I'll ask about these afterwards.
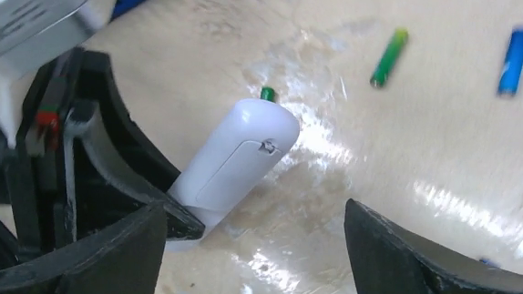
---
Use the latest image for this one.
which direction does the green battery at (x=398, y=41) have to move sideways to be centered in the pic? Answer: left
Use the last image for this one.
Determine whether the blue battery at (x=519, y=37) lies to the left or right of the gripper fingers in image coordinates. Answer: right
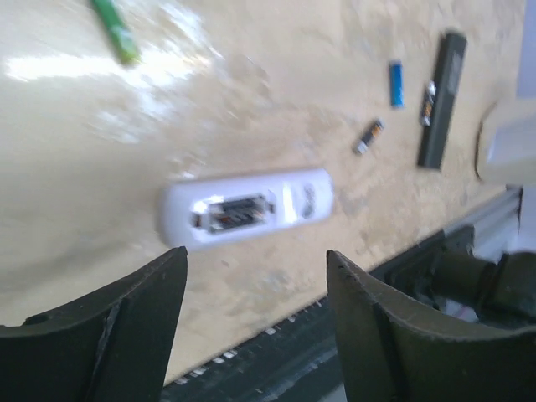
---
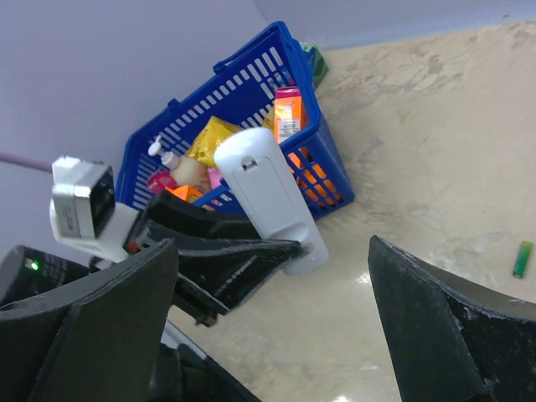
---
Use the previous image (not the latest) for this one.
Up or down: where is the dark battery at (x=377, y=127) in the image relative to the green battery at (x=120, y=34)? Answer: down
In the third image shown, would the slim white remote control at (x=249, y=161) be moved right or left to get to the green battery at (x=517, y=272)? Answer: right
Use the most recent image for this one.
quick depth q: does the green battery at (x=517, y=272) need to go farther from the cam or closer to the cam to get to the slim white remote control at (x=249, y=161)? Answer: closer
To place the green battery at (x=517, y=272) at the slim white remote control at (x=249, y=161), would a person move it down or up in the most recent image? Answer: up
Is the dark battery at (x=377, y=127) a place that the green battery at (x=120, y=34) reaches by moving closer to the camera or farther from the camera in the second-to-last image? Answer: farther
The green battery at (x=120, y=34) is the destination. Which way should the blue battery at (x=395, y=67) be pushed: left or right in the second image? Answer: left
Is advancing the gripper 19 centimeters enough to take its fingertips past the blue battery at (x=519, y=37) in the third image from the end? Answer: yes
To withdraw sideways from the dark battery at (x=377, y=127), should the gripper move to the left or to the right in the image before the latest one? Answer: left
